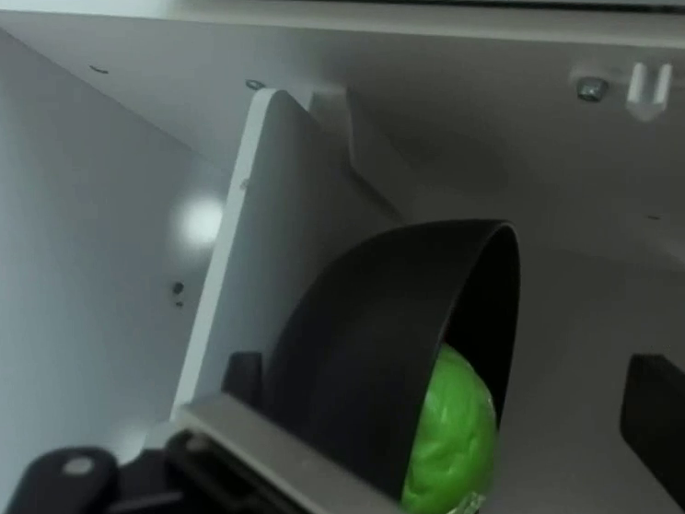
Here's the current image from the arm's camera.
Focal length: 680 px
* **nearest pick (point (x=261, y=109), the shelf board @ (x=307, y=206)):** Point (x=261, y=109).
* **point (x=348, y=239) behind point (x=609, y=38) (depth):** 110 millimeters.
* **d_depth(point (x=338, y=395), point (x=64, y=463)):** 103 millimeters.
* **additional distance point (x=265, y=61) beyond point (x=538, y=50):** 60 millimeters.
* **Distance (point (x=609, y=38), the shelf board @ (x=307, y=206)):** 114 millimeters.
